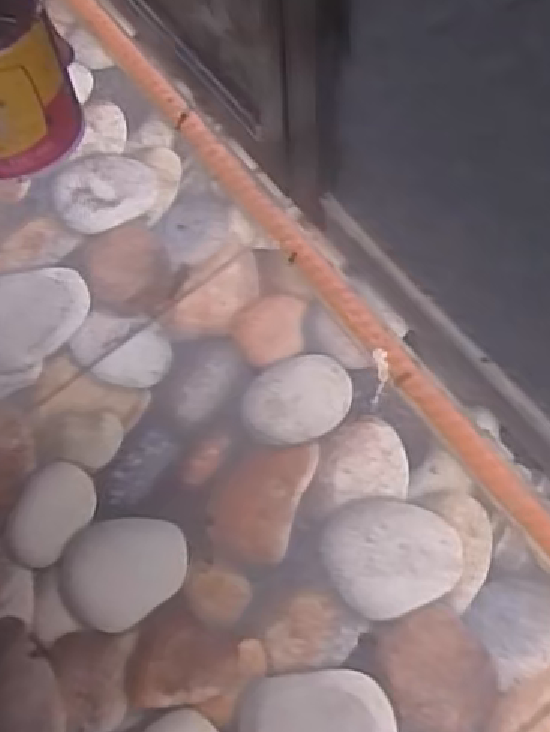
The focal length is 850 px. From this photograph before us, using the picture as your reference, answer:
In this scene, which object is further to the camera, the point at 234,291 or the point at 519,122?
the point at 234,291

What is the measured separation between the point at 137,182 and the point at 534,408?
41.0 cm

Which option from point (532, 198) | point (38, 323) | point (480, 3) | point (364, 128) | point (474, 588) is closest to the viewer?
point (480, 3)

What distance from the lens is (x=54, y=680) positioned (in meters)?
0.613

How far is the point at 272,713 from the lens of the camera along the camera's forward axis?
579mm

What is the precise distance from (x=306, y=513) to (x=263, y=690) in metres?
0.120

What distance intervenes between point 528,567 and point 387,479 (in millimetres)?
112

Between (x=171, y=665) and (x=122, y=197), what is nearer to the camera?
(x=171, y=665)

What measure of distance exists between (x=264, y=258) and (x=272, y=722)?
1.129 feet

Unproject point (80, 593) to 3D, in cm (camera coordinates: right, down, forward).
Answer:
(-14.0, 16.3, 63.2)

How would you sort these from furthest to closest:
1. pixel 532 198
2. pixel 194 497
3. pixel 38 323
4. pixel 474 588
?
pixel 38 323 > pixel 194 497 > pixel 474 588 > pixel 532 198

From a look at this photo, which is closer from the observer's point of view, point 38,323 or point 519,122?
point 519,122

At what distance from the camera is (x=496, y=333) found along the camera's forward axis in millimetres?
532

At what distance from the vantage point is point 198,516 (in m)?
0.632

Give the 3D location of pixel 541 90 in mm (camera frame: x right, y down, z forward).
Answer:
(116, -120, 357)

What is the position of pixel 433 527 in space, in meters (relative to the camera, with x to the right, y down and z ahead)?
(0.111, 0.112, 0.595)

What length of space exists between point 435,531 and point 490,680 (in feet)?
0.325

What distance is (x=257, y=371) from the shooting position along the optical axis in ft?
2.183

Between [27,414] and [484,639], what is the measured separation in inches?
15.19

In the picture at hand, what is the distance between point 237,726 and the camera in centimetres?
58.1

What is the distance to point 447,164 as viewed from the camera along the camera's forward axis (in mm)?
461

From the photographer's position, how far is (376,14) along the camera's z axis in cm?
42.6

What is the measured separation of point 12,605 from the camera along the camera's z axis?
2.101 feet
